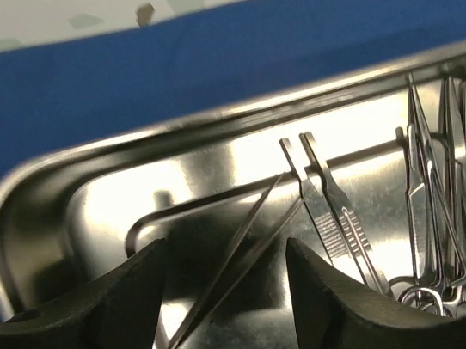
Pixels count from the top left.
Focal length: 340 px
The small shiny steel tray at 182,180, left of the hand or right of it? left
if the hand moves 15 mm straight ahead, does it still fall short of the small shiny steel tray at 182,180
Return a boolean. true
